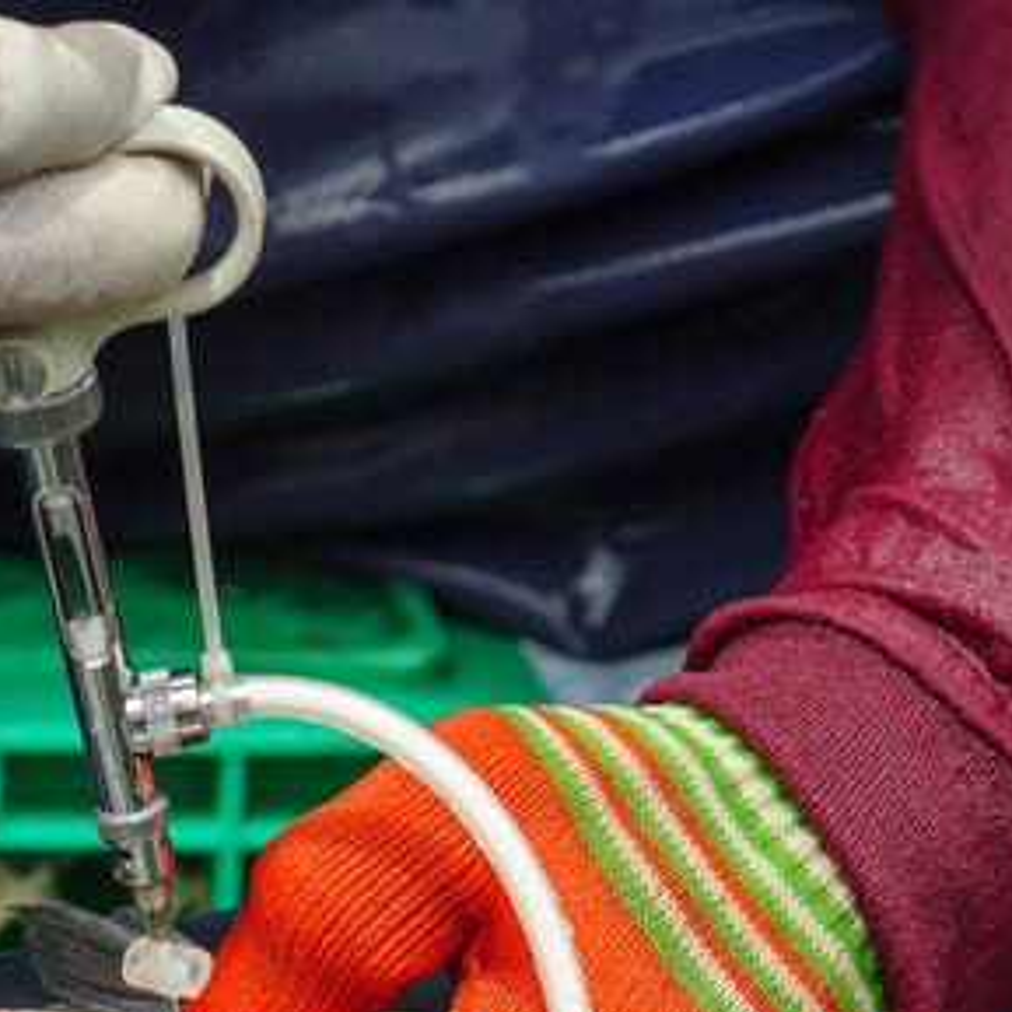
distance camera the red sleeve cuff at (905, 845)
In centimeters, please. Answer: 74 cm.
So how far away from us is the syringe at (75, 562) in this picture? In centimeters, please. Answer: 69 cm.
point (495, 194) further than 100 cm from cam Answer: No.
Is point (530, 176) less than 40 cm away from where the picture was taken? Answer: No.
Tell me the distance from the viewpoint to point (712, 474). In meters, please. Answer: 0.92 m.
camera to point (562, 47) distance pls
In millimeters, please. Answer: 860 mm.
